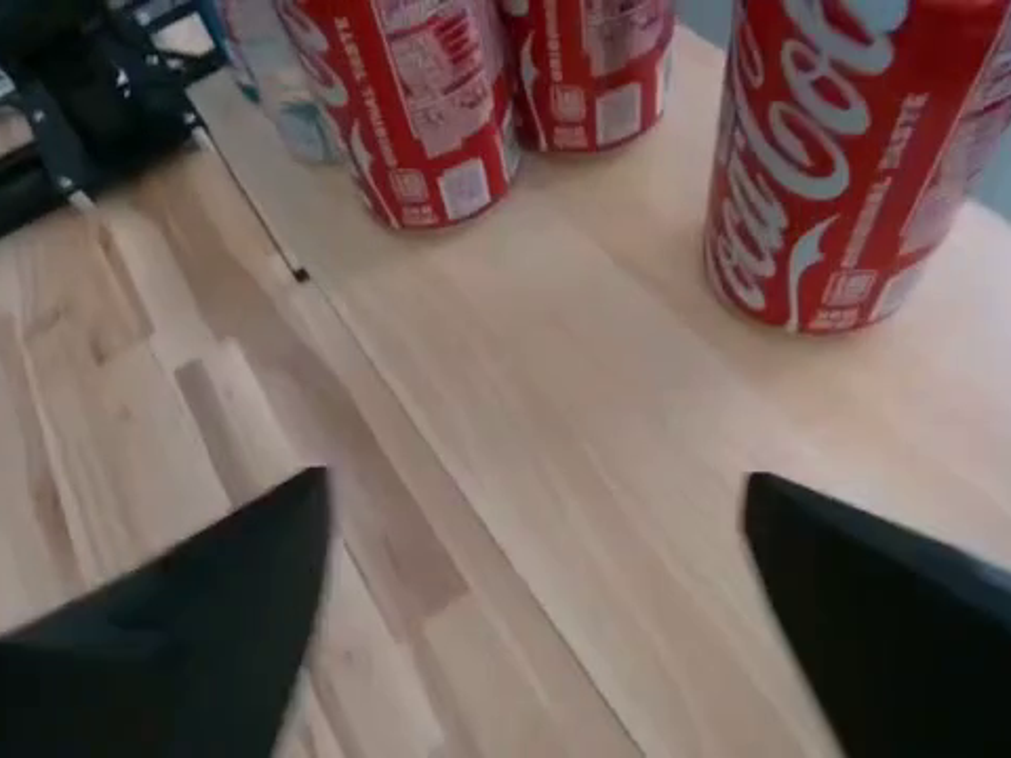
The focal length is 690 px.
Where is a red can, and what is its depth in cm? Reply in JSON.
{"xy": [588, 43], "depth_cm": 21.7}
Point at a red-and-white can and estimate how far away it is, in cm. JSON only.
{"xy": [879, 85], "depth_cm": 13.3}
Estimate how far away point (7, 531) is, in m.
0.395
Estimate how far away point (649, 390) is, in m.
0.210
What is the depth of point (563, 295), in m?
0.234
